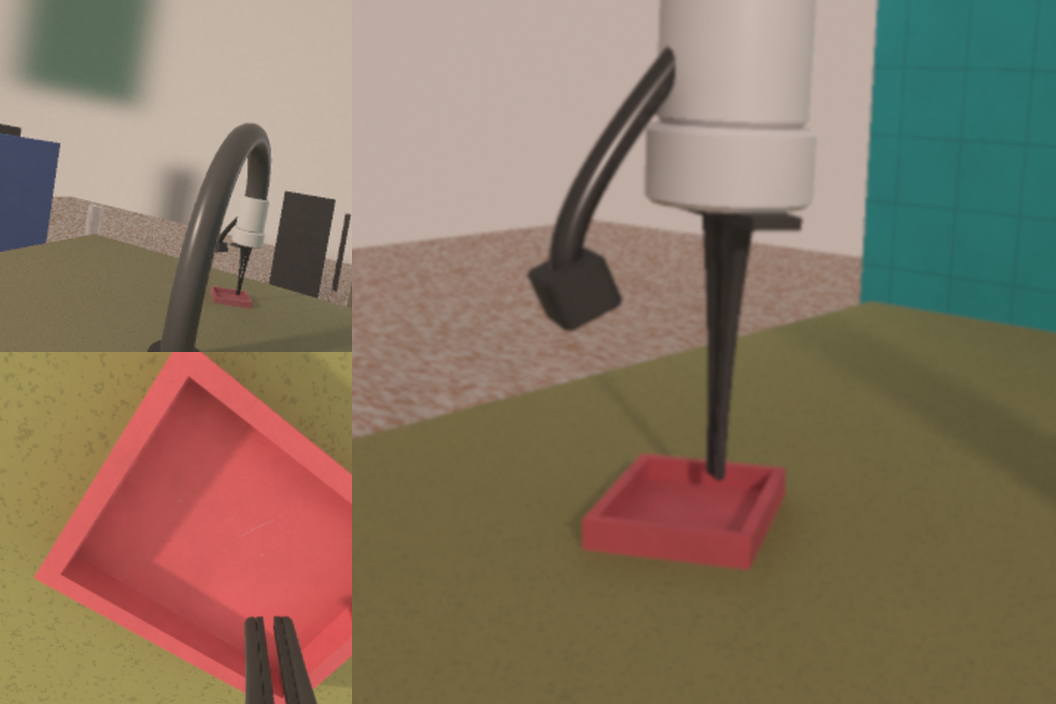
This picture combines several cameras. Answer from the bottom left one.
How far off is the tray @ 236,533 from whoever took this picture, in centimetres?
Close to 10.7 cm.
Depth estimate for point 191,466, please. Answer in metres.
It's roughly 0.101 m from the lens.
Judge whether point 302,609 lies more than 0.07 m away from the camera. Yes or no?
yes
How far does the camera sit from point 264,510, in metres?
The camera is 0.103 m from point 264,510.
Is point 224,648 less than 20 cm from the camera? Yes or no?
yes
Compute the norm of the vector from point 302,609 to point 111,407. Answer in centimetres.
Looks like 8.4 cm.
